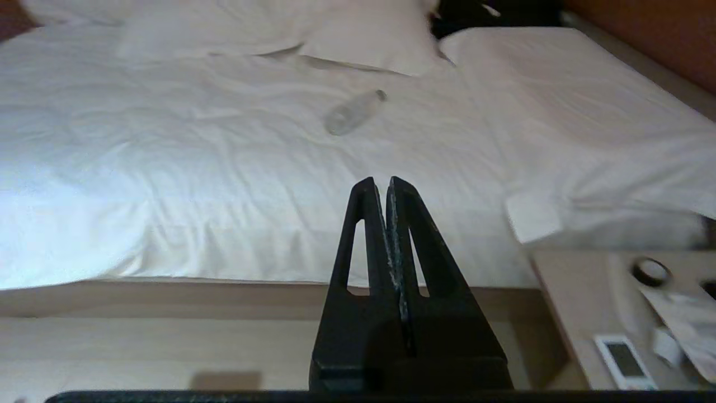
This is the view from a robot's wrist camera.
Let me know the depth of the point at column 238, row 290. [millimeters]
993 mm
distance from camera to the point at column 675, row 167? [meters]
0.639 m
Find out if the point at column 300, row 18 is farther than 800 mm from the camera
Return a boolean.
true
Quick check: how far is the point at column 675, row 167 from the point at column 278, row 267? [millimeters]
784 mm
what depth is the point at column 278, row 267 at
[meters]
0.792 m
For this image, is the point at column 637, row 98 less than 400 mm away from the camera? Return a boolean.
false
